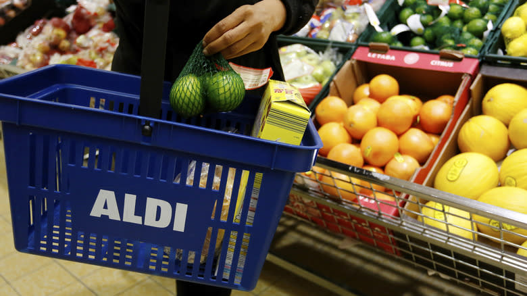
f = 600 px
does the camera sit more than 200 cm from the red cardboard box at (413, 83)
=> no
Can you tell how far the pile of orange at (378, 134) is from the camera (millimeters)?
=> approx. 1421 mm
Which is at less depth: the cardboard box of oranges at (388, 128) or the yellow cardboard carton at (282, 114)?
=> the yellow cardboard carton
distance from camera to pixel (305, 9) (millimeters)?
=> approx. 1022 mm
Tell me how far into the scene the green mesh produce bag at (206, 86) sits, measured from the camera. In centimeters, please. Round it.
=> approx. 90 cm
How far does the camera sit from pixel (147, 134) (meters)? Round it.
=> approx. 0.81 m
